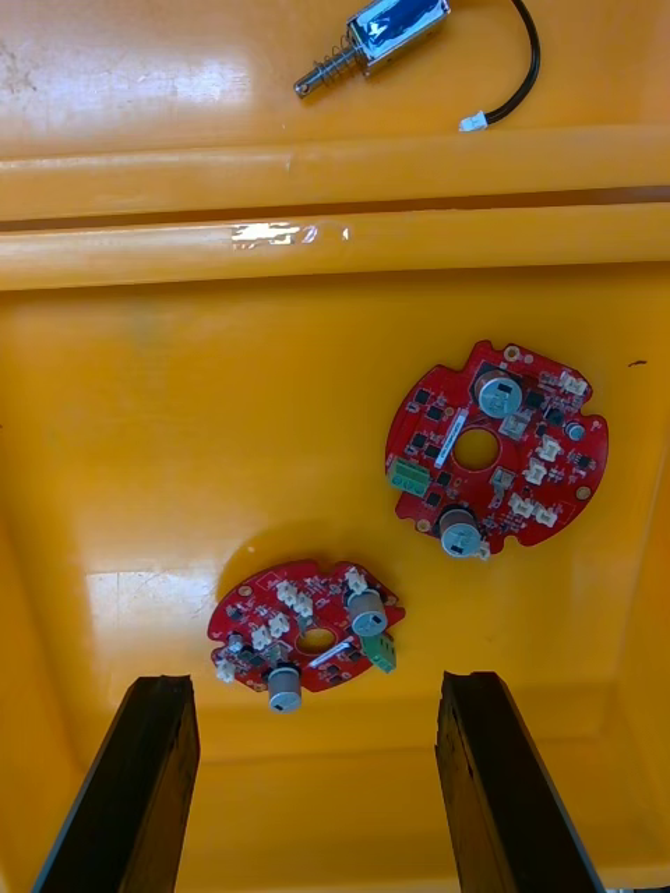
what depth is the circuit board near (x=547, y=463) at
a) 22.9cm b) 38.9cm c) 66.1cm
a
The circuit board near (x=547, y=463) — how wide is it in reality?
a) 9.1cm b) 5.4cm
a
